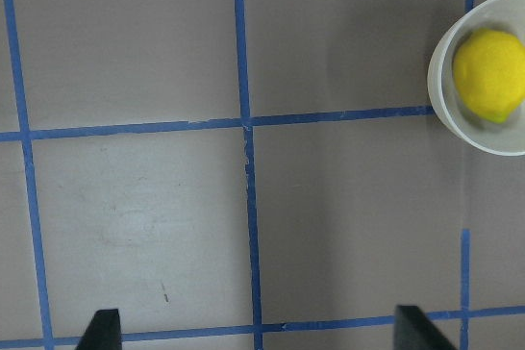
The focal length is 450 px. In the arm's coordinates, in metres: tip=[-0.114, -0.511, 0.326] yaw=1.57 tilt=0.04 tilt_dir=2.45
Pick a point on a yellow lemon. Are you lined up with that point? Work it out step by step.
Yellow lemon: pixel (489, 61)
Going straight down, the gripper lands at: (226, 183)
Gap right in the image ≈ 0.251 m
Gap up in the image ≈ 0.121 m
Image right, in the arm's axes = (cos(yaw), sin(yaw)) = (cos(1.57), sin(1.57)) = (0.001, 1.000)
Image up, in the arm's axes = (-sin(yaw), cos(yaw)) = (-1.000, 0.001)
Move = gap right × image right + gap up × image up = 0.251 × (0.001, 1.000) + 0.121 × (-1.000, 0.001) = (-0.121, 0.251) m
Target = tip + move = (-0.114, -0.511) + (-0.121, 0.251) = (-0.235, -0.260) m
Length of the move = √((-0.121)² + 0.251²) = 0.279 m
Lined up (within 0.02 m)? 0.279 ≥ 0.02, so no
